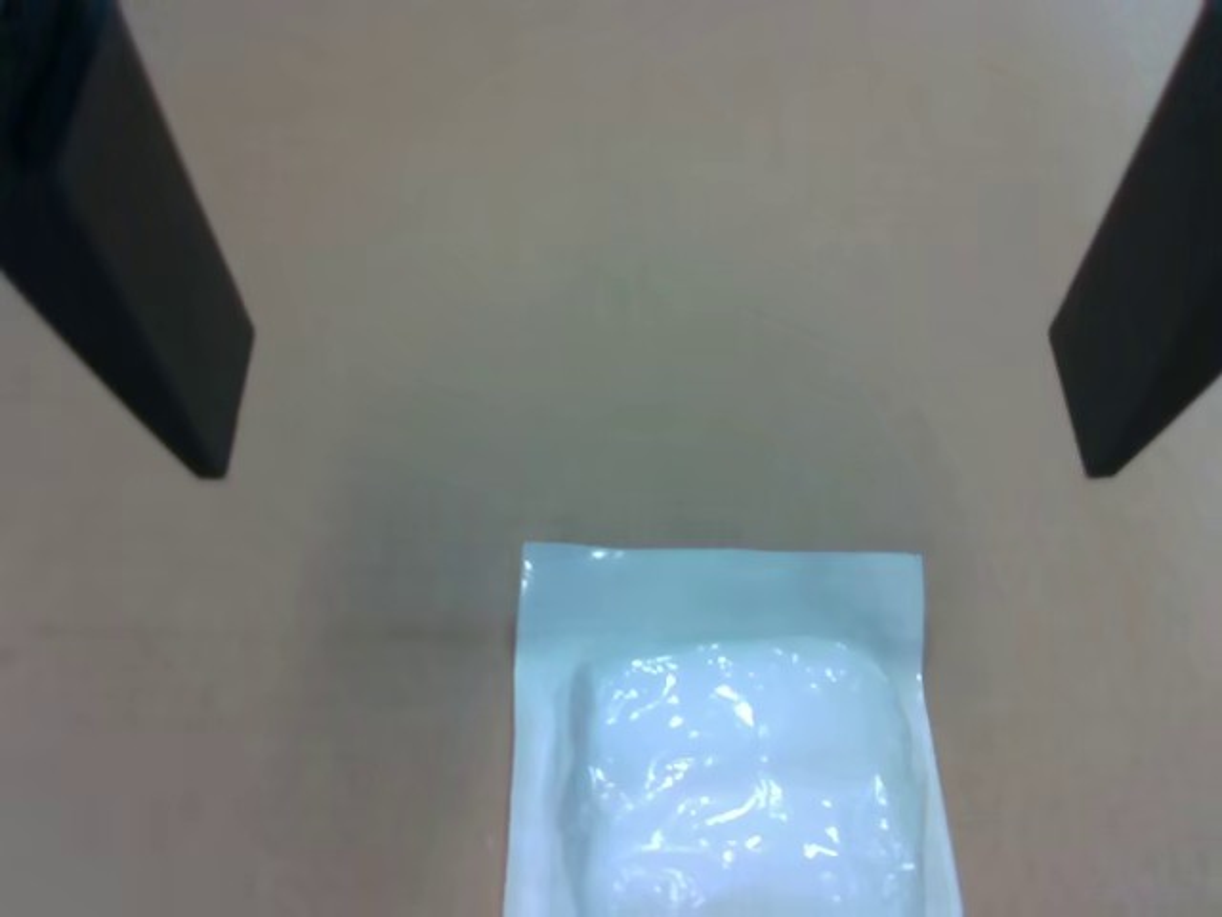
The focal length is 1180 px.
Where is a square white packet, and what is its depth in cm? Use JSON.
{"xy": [722, 744], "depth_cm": 17.0}
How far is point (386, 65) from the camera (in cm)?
30.5
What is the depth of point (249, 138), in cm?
28.6
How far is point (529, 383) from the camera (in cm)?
24.6
